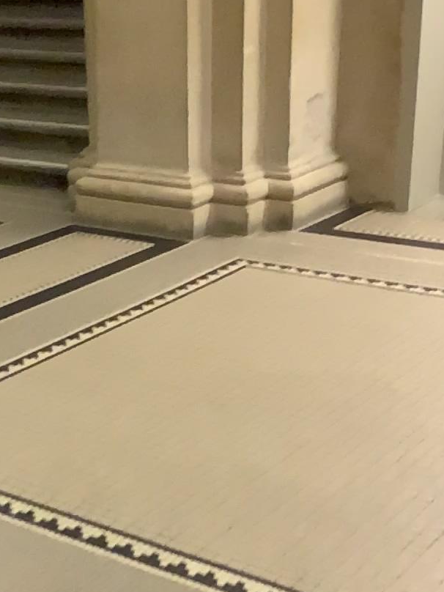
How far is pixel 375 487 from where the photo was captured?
3.16m

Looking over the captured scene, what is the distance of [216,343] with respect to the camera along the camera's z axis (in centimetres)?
423

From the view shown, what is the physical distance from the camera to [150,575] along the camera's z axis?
2714 millimetres

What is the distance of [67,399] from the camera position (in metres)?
3.72

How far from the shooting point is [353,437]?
136 inches

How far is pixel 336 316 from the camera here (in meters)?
4.54
